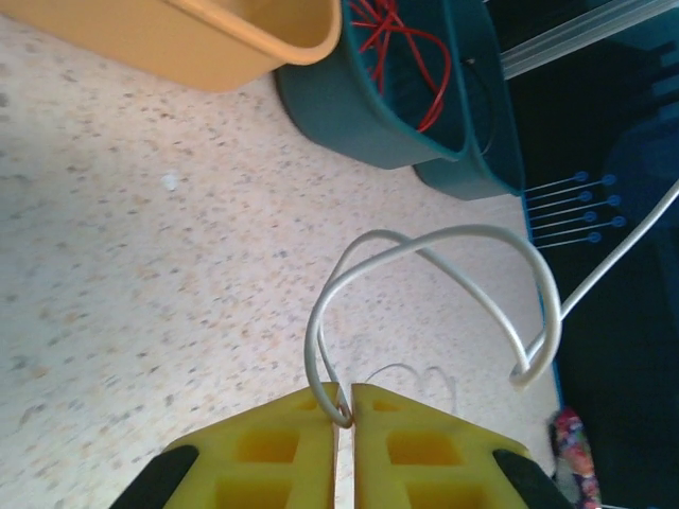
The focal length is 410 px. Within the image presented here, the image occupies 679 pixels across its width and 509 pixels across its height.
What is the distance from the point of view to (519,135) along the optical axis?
0.79 metres

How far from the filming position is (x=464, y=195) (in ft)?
1.40

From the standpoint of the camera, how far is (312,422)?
2.79 inches

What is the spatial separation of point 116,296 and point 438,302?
0.28m

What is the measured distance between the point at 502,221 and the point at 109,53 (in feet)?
1.78

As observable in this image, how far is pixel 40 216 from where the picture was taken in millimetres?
143

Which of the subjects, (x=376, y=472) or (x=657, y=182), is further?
(x=657, y=182)

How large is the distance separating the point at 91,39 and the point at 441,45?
274 mm

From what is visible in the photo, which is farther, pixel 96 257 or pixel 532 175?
pixel 532 175

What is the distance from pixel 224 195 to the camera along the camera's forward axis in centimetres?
20.9

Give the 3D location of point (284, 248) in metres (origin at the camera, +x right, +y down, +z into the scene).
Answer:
(-0.031, -0.003, 0.235)

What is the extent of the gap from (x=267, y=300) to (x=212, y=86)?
0.358 feet

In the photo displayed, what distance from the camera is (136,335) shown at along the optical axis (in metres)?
0.16

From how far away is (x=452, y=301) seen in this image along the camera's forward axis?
0.40 metres

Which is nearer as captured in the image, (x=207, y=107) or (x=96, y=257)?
(x=96, y=257)

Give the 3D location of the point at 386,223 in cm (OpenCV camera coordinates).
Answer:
(3.8, -2.5, 33.2)

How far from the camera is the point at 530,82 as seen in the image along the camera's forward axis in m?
0.79
